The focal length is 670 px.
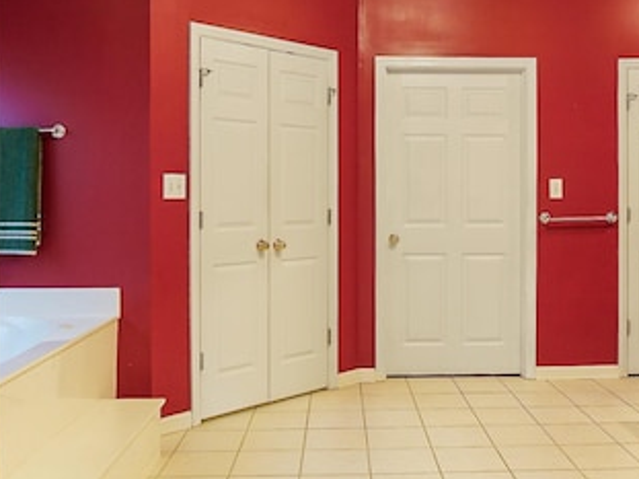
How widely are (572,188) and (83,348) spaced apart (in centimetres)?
283

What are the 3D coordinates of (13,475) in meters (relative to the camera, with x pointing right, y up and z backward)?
(-0.95, -0.73, -2.22)

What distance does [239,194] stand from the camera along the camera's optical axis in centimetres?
347

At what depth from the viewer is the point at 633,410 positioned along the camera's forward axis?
3427mm

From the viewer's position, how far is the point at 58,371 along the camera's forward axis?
263cm

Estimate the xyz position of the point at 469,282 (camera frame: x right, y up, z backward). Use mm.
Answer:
(935, -262, -4082)

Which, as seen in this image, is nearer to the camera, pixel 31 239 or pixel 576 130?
pixel 31 239

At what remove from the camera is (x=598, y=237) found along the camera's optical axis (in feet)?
13.0

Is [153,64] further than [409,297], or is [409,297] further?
[409,297]

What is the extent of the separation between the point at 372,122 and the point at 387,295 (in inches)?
41.5

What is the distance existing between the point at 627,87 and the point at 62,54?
10.4 feet

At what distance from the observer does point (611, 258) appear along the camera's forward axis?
3.96 m

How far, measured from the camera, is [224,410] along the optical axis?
3492 mm

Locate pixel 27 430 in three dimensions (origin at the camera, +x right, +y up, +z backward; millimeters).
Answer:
(-988, -646, -2414)

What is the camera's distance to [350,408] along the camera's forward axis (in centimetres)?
360

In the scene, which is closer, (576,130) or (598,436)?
(598,436)

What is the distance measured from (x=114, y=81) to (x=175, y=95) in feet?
0.92

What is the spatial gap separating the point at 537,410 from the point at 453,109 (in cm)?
180

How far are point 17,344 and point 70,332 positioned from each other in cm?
20

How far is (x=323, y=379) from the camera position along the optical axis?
3.92 meters

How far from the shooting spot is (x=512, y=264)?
13.3 feet
